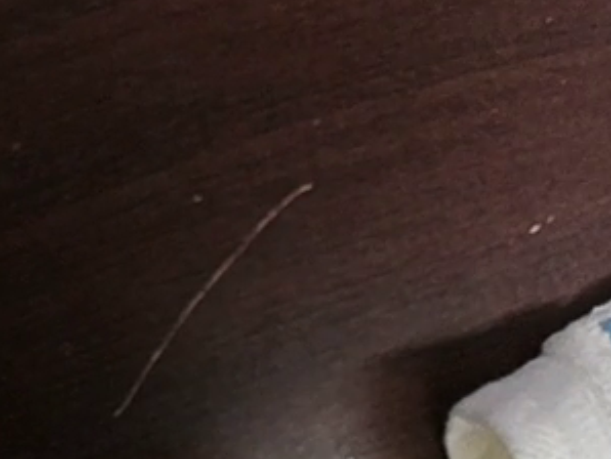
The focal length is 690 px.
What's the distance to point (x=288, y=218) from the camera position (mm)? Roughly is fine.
128 mm
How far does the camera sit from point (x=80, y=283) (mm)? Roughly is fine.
111 mm
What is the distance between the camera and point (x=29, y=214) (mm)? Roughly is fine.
108 mm
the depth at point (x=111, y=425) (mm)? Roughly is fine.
113 mm
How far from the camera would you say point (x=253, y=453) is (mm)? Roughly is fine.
124 mm
